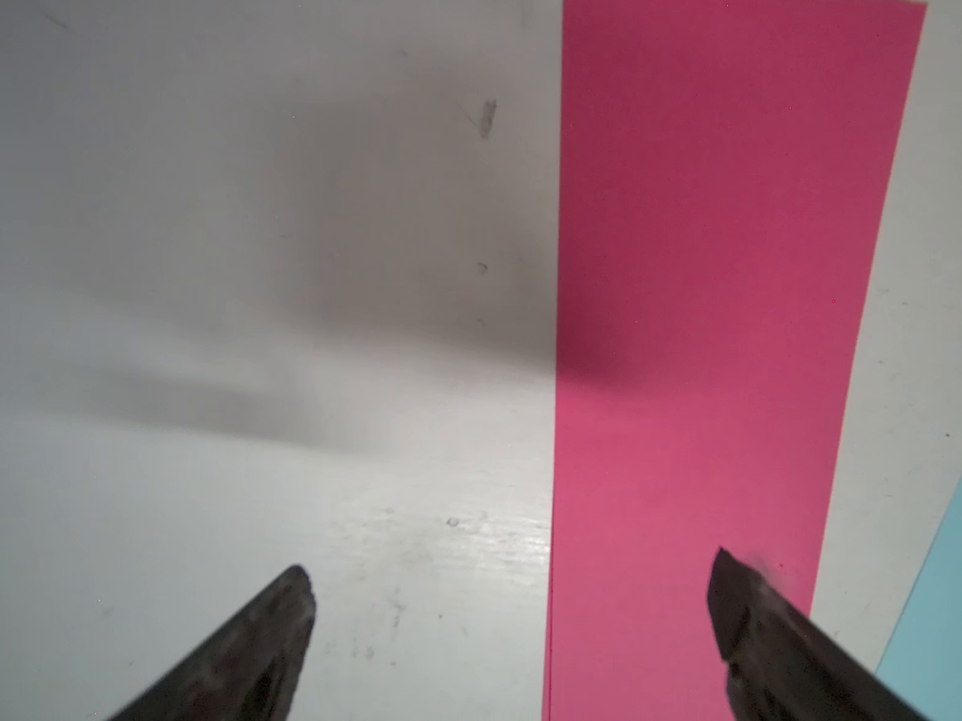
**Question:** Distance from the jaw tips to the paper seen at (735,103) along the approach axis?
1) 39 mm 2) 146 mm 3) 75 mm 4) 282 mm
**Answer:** 3

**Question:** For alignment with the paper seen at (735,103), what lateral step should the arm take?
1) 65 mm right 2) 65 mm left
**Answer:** 1

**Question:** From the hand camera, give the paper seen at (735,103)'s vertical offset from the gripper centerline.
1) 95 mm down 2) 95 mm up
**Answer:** 2

